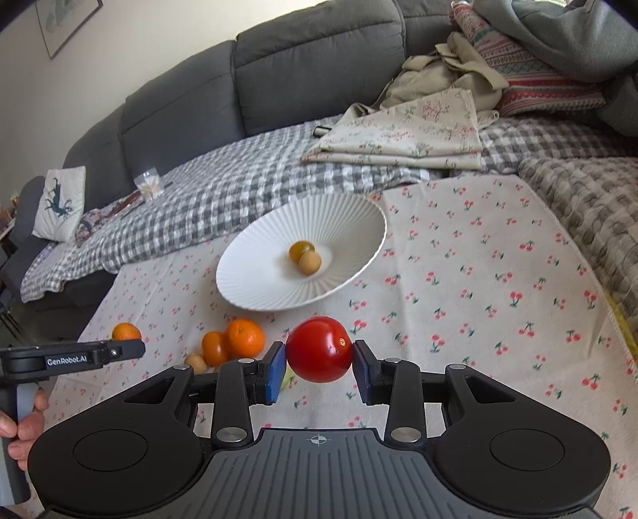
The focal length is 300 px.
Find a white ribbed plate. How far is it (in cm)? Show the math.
Pixel: (344, 226)
Opposite edges: (219, 290), (384, 215)
Size in pixels = √((384 − 219)² + (290 − 215)²) = 181 px
Actual size ≈ 20.9 cm
Depth = focal length × actual size / size in pixels = 300 × 20.9 / 181 = 34.6 cm
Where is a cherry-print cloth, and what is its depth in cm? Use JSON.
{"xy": [477, 278], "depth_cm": 27.0}
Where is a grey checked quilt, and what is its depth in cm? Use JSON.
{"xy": [220, 191], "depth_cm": 53.4}
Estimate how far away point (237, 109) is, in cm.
89.5
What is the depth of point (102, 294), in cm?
66.9
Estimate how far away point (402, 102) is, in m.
0.58
